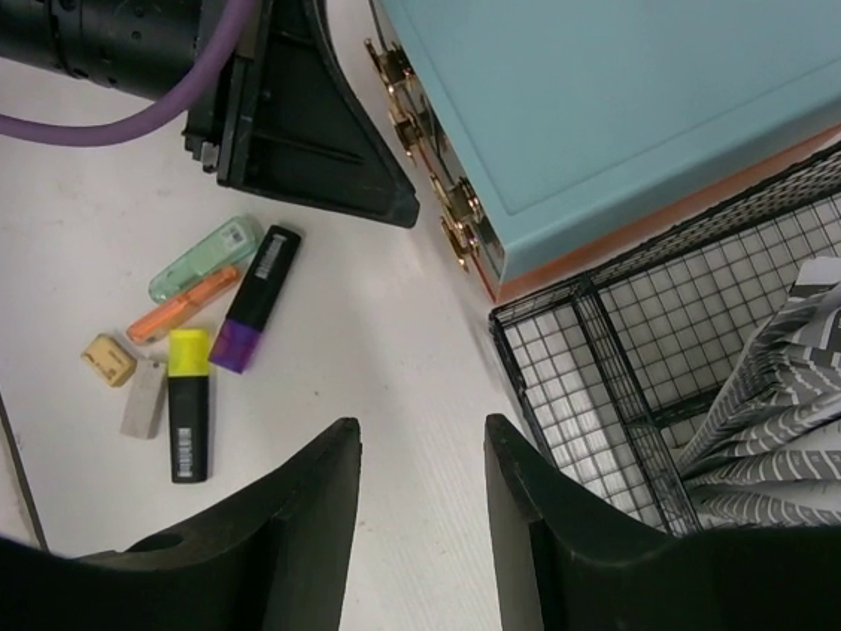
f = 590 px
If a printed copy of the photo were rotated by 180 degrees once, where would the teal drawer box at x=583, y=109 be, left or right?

left

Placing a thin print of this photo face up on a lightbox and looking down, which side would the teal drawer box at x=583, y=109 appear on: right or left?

right

